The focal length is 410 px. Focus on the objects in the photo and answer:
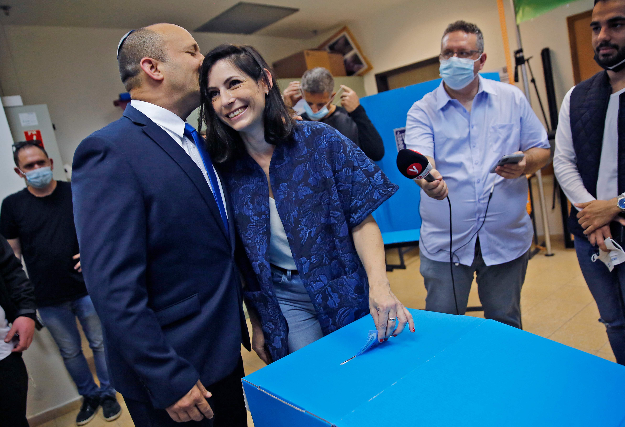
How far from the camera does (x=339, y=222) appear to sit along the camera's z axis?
118cm

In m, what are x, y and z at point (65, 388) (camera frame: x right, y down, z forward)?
(-1.66, 1.17, 2.73)

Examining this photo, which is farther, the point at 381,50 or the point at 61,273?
the point at 381,50

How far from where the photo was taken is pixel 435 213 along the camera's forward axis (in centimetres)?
174

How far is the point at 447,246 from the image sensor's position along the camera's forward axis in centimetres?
172

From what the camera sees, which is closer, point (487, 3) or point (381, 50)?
point (487, 3)

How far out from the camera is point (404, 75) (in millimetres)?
5738

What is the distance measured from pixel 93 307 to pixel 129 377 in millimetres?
2007

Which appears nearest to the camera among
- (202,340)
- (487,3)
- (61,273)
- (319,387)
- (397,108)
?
(319,387)

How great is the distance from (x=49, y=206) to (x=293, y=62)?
12.2 ft

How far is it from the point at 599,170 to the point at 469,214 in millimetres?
469

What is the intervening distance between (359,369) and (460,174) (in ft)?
3.60

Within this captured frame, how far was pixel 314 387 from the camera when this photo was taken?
0.77 meters

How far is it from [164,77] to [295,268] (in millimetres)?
652

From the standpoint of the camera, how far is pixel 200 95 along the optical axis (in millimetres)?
1187

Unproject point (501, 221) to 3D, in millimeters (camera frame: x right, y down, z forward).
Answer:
(763, 34, 1646)

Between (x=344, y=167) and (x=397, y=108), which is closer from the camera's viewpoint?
(x=344, y=167)

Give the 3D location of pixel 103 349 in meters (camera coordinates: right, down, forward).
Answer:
(-1.40, 0.91, 2.72)

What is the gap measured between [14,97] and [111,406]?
246 centimetres

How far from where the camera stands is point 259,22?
5.14m

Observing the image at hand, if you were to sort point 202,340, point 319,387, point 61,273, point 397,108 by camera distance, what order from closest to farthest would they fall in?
point 319,387 < point 202,340 < point 61,273 < point 397,108

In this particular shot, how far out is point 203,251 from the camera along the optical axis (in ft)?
3.38

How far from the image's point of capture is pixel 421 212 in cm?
184
